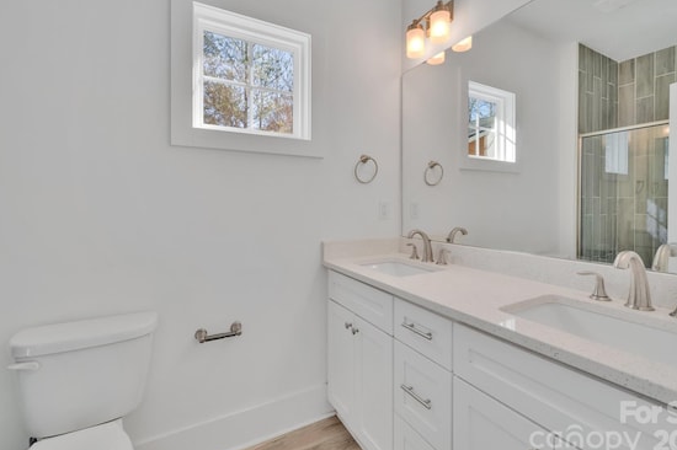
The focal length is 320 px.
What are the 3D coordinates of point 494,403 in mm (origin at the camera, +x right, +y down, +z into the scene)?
(424, 482, 875)

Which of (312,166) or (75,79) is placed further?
(312,166)

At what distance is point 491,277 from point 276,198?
43.8 inches

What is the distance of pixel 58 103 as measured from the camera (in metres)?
1.28

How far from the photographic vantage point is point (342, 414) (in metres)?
1.70

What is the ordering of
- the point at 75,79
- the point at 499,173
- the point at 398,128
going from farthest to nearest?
the point at 398,128 > the point at 499,173 > the point at 75,79

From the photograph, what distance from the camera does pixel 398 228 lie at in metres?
2.10

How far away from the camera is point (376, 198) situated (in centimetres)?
199

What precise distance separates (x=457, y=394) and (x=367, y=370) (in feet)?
1.80

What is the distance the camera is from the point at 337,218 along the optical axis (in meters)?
1.87

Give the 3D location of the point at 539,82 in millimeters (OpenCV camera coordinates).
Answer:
(880, -621, 1337)

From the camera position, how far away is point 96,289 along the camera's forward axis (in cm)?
138

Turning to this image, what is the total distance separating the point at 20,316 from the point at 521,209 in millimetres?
2078

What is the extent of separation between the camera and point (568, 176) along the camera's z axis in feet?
4.11

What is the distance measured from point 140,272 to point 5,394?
0.59 m

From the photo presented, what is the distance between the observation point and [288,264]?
1755 mm

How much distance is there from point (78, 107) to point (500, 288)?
181 centimetres

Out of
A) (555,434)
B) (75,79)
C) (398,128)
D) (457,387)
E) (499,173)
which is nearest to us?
(555,434)

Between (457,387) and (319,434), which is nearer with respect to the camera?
(457,387)

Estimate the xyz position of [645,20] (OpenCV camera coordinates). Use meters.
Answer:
(1.02, -0.68, 0.99)

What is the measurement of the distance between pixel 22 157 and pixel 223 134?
0.72 m

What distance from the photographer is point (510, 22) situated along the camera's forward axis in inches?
55.9

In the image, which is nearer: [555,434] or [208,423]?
[555,434]
